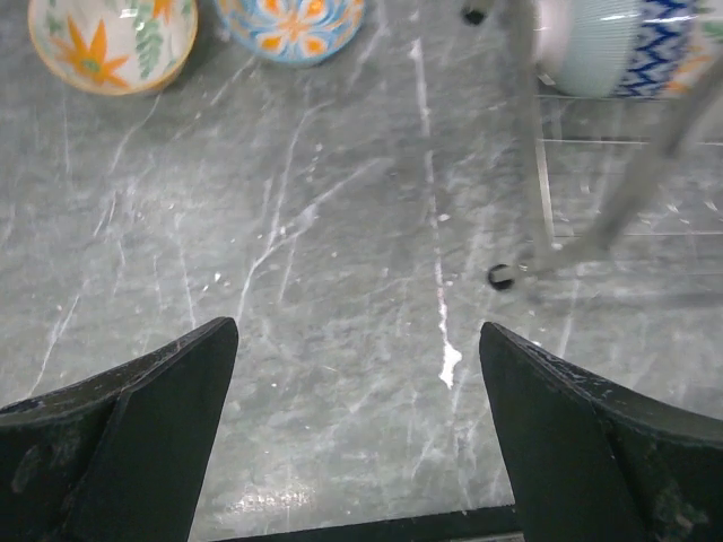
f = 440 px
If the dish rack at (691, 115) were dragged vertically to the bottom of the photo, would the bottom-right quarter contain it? yes
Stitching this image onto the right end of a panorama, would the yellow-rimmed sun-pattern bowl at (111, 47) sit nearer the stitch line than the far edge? yes
